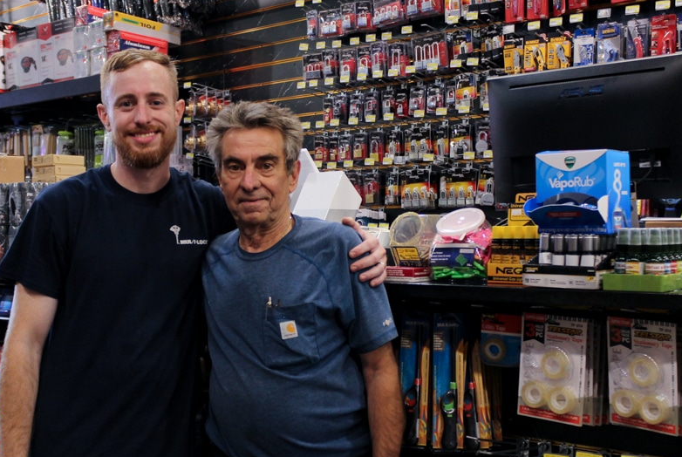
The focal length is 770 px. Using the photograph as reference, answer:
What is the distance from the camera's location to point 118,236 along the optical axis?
199 centimetres

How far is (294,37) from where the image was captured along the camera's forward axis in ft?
16.9

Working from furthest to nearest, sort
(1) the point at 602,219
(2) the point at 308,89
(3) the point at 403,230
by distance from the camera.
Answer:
(2) the point at 308,89, (3) the point at 403,230, (1) the point at 602,219

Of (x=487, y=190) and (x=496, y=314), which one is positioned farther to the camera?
(x=487, y=190)

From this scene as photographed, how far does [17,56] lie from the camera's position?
5.18m

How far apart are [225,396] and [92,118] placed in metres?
4.31

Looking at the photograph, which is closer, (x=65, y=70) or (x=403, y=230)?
(x=403, y=230)

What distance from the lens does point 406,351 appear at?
2.09m

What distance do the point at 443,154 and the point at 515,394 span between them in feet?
7.93

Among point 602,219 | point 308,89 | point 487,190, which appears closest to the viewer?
point 602,219

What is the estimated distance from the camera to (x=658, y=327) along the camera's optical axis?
176cm

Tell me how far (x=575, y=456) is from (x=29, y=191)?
2.33 m

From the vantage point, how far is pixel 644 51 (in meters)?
3.86

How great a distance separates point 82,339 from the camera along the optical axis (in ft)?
6.46

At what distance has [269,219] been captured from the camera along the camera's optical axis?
1.83 metres

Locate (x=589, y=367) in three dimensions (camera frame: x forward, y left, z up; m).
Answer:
(1.85, -0.59, -0.33)

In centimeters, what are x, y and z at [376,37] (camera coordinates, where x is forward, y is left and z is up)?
(472, -21, 115)

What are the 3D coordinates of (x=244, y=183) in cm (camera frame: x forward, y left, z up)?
(179, 22, 10)

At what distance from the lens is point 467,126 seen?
429 cm

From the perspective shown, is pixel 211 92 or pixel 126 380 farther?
pixel 211 92

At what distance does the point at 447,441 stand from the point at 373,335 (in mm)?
414

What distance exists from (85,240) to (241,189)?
470 mm

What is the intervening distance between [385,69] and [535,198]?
278 centimetres
